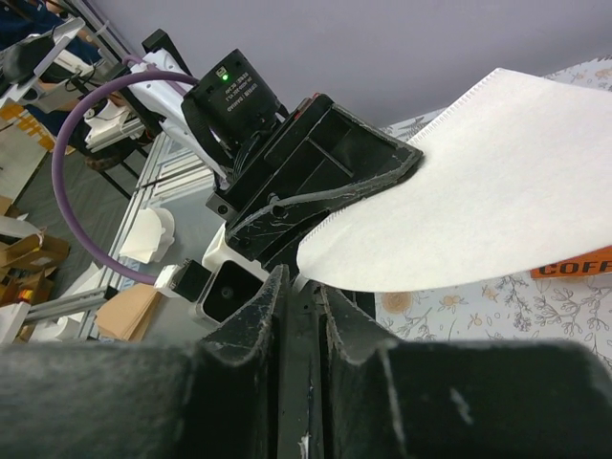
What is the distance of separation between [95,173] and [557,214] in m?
3.671

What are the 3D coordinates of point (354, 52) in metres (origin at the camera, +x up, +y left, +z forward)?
(0.311, -0.087, 0.648)

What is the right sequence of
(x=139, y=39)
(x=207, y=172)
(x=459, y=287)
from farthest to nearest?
(x=207, y=172)
(x=139, y=39)
(x=459, y=287)

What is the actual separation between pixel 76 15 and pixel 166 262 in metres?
0.450

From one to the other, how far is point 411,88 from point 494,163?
0.645 metres

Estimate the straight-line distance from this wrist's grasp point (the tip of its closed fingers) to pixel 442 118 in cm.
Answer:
8.9

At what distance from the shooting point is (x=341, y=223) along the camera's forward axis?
0.170 meters

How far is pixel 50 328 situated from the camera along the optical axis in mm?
802

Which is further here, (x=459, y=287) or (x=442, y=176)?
(x=459, y=287)

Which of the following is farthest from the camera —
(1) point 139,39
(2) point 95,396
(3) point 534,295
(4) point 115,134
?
(4) point 115,134

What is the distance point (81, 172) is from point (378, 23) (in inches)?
136.75

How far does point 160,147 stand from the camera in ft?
3.574

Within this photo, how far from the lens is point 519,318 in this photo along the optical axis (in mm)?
419

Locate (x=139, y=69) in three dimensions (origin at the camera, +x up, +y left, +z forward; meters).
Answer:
(0.185, 0.189, 0.425)

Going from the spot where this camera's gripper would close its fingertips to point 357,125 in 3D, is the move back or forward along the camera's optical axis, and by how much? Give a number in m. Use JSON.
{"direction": "forward", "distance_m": 0.049}

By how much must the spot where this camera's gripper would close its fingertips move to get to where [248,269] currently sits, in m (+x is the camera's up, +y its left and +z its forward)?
(-0.008, 0.036, 0.105)

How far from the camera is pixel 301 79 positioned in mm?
695

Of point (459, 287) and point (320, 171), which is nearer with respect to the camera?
point (320, 171)

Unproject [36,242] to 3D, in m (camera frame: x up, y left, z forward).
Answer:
(-0.078, 1.815, 2.514)

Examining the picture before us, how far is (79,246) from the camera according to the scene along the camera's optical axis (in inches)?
103.99

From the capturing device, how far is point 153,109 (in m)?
0.463

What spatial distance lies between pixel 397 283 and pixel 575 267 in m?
0.382

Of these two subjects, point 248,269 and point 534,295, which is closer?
point 248,269

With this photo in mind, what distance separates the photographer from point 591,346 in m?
0.376

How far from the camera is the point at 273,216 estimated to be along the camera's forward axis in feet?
0.664

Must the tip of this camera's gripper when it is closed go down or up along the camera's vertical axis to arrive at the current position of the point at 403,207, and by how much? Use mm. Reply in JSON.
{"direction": "up", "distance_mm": 26}

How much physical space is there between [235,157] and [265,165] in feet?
0.229
